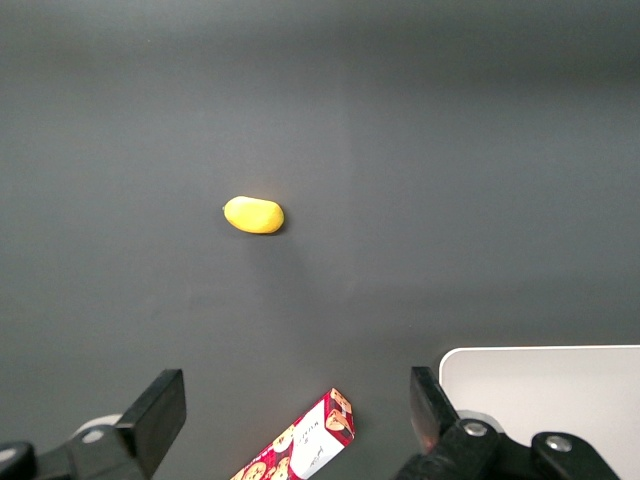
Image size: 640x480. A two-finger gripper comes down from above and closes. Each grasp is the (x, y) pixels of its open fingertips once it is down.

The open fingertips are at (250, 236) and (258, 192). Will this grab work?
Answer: Yes

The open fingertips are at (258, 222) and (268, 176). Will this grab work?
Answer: No

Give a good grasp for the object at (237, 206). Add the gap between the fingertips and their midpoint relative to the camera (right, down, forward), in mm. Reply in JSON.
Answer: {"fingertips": [[252, 238], [259, 191]], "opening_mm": 68, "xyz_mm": [-98, -44, 565]}

